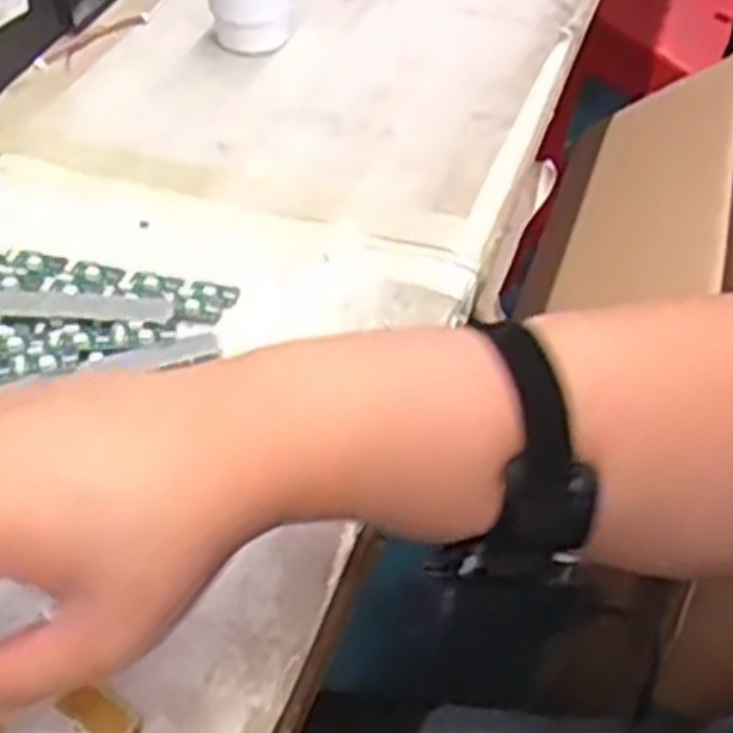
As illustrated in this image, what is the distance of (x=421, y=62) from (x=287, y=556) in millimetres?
409

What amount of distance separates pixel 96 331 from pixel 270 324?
8.2cm

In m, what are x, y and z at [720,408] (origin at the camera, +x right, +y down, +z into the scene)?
(0.123, 0.014, 0.376)

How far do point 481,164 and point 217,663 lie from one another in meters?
0.343

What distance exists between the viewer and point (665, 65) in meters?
1.348

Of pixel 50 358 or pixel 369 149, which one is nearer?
pixel 50 358

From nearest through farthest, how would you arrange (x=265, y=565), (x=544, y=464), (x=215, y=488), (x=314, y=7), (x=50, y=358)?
(x=215, y=488) < (x=544, y=464) < (x=265, y=565) < (x=50, y=358) < (x=314, y=7)

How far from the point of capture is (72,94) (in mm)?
683

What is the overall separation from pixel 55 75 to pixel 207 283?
0.243 meters

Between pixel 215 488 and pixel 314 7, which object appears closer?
pixel 215 488

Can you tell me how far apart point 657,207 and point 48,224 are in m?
0.704

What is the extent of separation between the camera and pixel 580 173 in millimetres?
1094

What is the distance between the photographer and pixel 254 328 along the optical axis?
1.729 ft

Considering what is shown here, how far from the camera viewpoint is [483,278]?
1.886ft

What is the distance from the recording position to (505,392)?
369 millimetres

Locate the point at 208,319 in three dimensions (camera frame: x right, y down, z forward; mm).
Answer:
(-77, -23, 532)

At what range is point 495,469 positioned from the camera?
0.369m

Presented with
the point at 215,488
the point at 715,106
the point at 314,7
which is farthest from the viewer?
the point at 715,106

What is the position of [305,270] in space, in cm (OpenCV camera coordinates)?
(-3.1, -5.0, 56.2)

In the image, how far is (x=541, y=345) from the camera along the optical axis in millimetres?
387

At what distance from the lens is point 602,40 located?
148.7cm

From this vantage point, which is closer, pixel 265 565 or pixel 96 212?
pixel 265 565

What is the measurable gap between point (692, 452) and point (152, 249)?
0.308 meters
